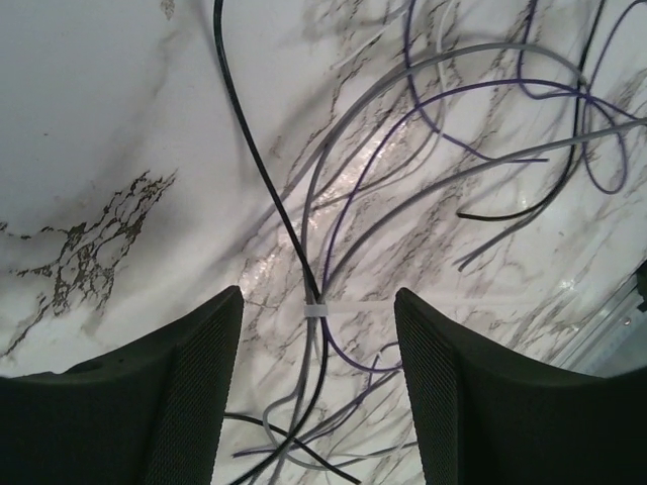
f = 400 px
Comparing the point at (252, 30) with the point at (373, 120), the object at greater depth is the point at (373, 120).
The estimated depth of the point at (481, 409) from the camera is 6.6cm.
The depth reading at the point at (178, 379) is 8.1cm.
